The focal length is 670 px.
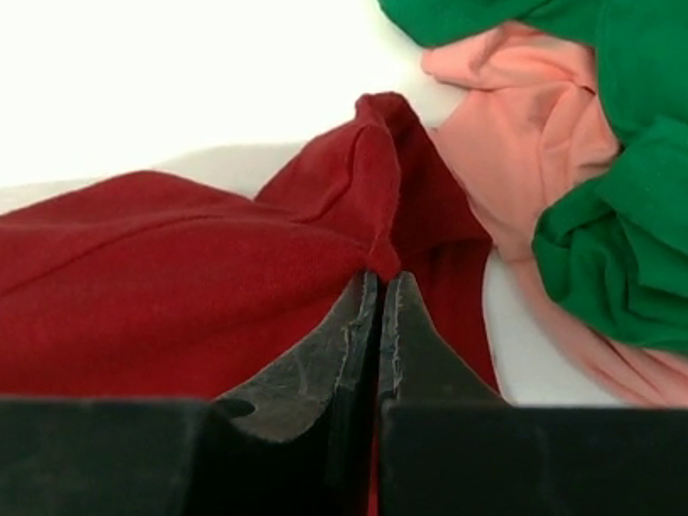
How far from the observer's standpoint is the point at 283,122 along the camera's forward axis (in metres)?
0.317

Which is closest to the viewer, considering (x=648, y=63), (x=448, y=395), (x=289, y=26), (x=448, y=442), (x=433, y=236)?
(x=448, y=442)

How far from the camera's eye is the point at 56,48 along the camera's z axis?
0.317 m

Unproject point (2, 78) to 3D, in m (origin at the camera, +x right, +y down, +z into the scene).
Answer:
(-0.156, -0.083, 0.314)

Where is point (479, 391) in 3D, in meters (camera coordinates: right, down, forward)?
(0.017, 0.016, 0.083)

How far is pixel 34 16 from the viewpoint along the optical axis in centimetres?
31.9

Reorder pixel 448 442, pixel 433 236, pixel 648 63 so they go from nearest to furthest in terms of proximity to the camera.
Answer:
pixel 448 442 < pixel 648 63 < pixel 433 236

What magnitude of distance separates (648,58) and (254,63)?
18.0 cm

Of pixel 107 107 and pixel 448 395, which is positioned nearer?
pixel 448 395

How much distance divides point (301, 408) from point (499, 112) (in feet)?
0.851

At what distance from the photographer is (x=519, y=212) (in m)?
0.302

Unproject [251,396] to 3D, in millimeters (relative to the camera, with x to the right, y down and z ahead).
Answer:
(-11, 16, 83)

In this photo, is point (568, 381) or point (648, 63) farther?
point (568, 381)

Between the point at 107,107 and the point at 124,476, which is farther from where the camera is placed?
the point at 107,107

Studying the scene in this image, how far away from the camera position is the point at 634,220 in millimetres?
241

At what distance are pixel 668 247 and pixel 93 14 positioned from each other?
280 mm

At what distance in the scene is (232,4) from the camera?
1.068 feet

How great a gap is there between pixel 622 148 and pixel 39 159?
26.0 cm

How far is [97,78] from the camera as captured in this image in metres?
0.316

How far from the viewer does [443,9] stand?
0.301 meters

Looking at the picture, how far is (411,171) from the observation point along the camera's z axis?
11.74 inches

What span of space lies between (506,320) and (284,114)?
5.60 inches

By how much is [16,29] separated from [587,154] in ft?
0.888
